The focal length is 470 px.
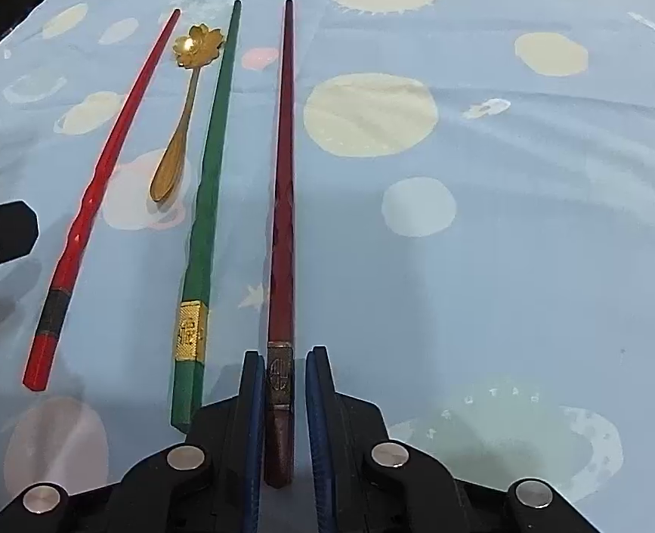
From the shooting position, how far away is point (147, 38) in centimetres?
24.8

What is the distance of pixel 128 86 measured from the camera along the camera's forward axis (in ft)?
0.732

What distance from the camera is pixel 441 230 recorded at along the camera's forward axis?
147mm

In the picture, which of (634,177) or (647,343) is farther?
(634,177)

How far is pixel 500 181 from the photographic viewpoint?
5.99 inches

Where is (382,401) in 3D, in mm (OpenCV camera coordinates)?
(15, 36, 123)

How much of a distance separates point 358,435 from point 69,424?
4.03 inches

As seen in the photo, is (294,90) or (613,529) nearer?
(613,529)

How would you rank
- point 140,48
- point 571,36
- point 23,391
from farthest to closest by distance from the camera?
point 140,48 > point 571,36 > point 23,391

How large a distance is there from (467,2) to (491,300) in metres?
0.168

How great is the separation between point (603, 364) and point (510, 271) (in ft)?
0.134

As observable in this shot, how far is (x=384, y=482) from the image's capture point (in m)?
0.075

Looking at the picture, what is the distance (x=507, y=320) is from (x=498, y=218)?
35mm

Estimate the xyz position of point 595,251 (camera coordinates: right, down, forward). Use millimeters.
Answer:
(86, -4, 133)

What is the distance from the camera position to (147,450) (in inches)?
4.89

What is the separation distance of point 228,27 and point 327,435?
8.99 inches

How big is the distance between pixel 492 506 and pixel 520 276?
7.9cm

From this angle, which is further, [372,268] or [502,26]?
[502,26]

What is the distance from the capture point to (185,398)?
0.127m

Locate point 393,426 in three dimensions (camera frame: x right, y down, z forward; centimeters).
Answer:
(1.8, 4.2, 11.9)

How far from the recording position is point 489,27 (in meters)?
0.196

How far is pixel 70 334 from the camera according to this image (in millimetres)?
150

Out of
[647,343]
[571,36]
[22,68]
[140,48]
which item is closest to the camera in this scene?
[647,343]
